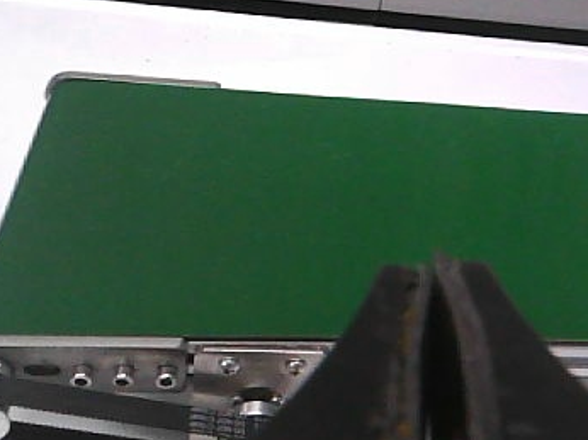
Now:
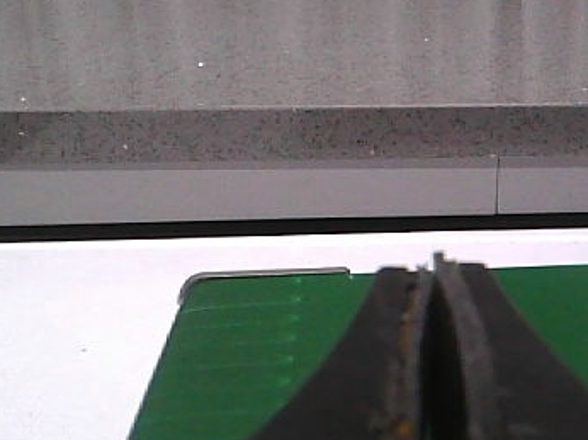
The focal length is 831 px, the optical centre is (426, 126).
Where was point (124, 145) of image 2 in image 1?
out of view
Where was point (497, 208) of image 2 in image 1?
[380, 5]
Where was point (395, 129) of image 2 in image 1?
out of view
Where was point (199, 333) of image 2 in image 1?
[65, 140]
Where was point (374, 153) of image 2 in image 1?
out of view
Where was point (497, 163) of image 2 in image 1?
out of view
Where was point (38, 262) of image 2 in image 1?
out of view
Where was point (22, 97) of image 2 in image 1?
out of view
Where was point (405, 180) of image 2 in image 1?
out of view
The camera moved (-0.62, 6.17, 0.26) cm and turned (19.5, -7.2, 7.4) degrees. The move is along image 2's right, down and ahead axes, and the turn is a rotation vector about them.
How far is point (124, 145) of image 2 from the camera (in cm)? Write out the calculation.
Same point in image 1: out of view, so can't triangulate
Estimated depth ≈ 57.4 cm
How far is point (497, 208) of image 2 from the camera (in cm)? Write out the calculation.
Same point in image 1: (380, 5)
Lens distortion: small
With the camera's turn undone = (380, 5) rotated by (-19.5, 7.2, -7.4) degrees = (489, 291)
Disparity in y = 291 - 208 = 83 px
Pixels from centre = 291 - 126 = 165 px
Depth = (focal length × move down - pixels from centre × move ahead) / disparity = (831 × 6.17 - 165 × 0.26) / 83 = (5127.27 - 42.9) / 83 = 5084.37 / 83 = 61.3 cm
